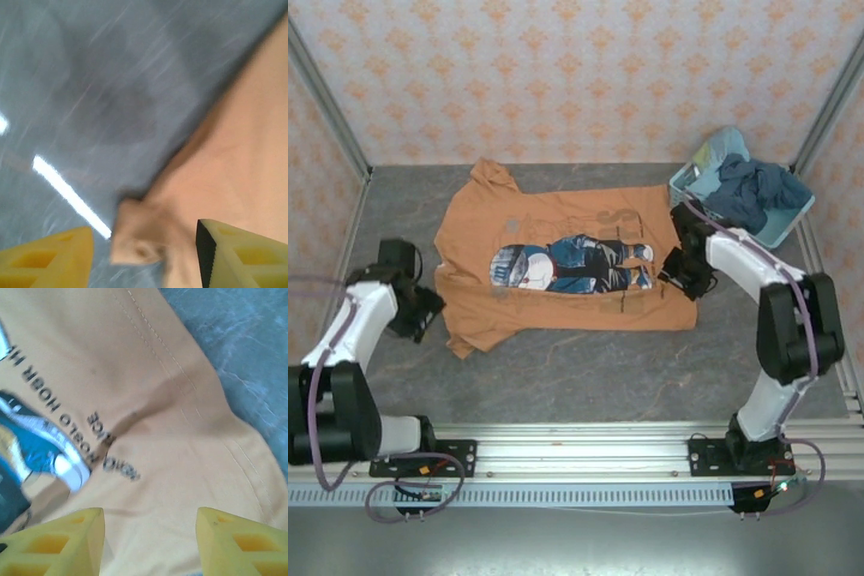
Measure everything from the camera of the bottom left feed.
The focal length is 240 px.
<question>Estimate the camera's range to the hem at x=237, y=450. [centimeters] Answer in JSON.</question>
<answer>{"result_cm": 12.7}</answer>
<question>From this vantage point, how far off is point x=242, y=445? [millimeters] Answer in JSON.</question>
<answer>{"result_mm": 125}</answer>
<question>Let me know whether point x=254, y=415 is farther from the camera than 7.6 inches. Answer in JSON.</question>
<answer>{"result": false}</answer>
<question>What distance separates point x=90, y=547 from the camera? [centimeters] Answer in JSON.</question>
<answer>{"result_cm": 7.4}</answer>
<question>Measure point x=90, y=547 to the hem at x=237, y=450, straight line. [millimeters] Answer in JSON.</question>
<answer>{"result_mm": 90}</answer>
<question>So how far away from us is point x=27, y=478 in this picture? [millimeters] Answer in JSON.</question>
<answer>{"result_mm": 163}</answer>
